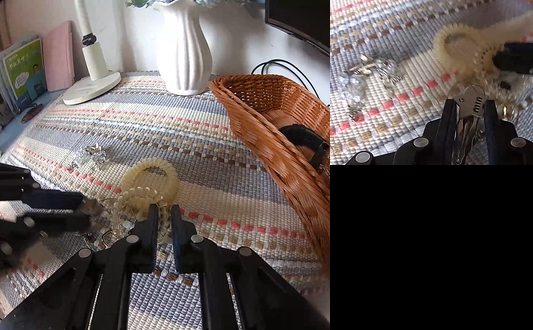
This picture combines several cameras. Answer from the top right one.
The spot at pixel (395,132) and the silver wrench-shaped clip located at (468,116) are 5.4cm apart.
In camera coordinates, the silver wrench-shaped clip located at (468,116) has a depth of 12.5cm.
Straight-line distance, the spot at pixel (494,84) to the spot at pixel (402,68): 7.9cm.
